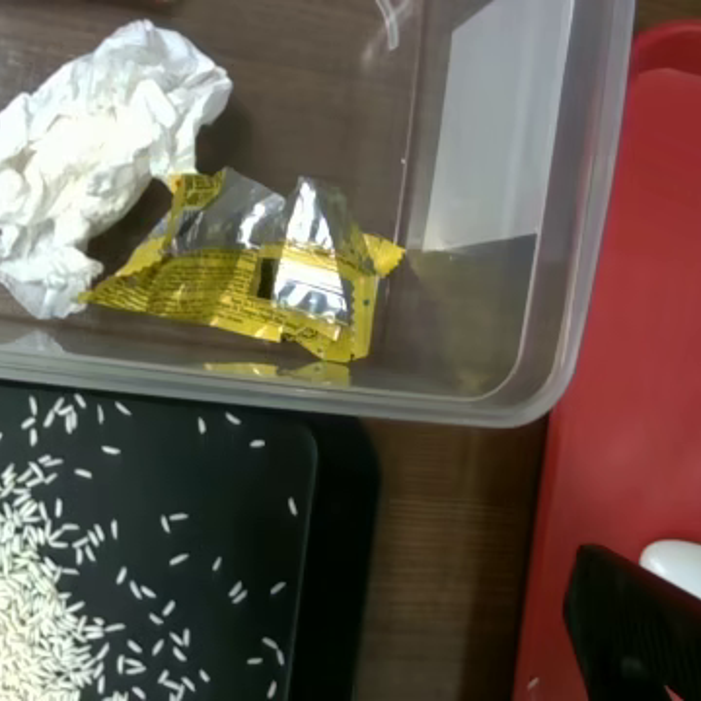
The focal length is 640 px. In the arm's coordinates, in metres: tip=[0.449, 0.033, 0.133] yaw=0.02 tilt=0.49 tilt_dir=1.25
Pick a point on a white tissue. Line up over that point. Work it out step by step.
White tissue: pixel (45, 174)
Spot straight below the gripper: (196, 447)
Error right in the image ~ -0.048 m
Error up in the image ~ 0.088 m
Image right, in the arm's axes = (cos(yaw), sin(yaw)) = (cos(0.02), sin(0.02)) = (1.000, 0.020)
Image up, in the arm's axes = (-sin(yaw), cos(yaw)) = (-0.020, 1.000)
Move = error right * image right + error up * image up = -0.048 * (1.000, 0.020) + 0.088 * (-0.020, 1.000) = (-0.050, 0.087) m
New position = tip + move = (0.449, 0.033) + (-0.050, 0.087) = (0.399, 0.120) m
Distance to move = sqrt((-0.050)**2 + 0.087**2) = 0.100 m
Lined up before moving (within 0.02 m)? 0.100 >= 0.02, so no
